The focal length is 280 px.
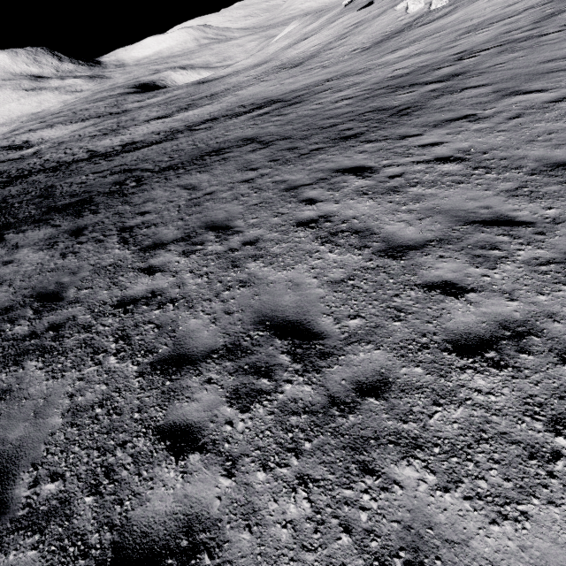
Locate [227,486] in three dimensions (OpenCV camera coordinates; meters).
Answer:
(-0.55, 2.04, 2.84)

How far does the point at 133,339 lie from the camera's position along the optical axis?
4770 millimetres

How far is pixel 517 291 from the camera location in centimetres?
388

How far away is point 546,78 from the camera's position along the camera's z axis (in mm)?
9250

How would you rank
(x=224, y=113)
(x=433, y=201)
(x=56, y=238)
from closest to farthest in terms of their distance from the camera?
(x=433, y=201)
(x=56, y=238)
(x=224, y=113)

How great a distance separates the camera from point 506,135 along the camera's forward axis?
7312mm

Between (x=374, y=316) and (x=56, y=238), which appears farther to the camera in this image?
(x=56, y=238)

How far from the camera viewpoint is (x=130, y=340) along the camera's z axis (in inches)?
187

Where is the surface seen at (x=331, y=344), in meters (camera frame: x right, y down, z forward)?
(0.66, 0.84, 3.86)

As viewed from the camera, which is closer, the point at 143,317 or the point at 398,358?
the point at 398,358

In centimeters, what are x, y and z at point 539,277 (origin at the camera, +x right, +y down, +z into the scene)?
(360, -8, 397)

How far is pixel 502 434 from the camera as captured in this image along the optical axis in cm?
271

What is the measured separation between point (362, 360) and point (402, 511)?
151 cm

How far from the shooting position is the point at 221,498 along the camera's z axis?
9.09 ft

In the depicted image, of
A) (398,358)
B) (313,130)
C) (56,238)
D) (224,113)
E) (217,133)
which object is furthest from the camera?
(224,113)

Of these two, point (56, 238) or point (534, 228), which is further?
point (56, 238)

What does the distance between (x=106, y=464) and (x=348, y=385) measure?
2.95 metres

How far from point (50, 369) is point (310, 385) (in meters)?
4.27

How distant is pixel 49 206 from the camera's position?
43.9 ft

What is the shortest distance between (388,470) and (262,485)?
1.23 metres

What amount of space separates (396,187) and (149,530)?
7.36 meters

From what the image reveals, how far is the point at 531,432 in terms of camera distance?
8.78ft

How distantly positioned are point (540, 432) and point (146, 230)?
354 inches
